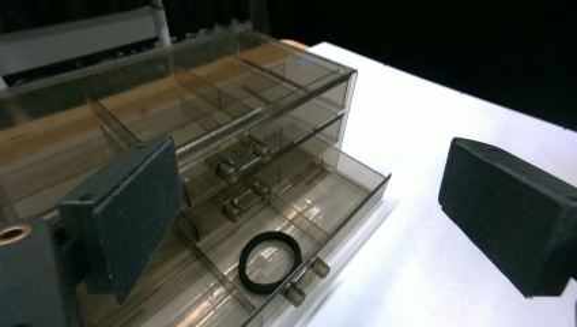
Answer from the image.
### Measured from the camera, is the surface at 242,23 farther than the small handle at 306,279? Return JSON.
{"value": true}

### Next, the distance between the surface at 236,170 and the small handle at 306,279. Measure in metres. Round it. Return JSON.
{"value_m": 0.09}

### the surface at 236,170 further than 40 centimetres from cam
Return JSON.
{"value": false}

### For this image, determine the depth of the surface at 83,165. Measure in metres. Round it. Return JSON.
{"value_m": 0.17}

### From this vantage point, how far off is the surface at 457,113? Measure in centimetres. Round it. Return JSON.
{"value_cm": 39}

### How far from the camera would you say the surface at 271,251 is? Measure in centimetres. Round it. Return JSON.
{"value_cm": 22}

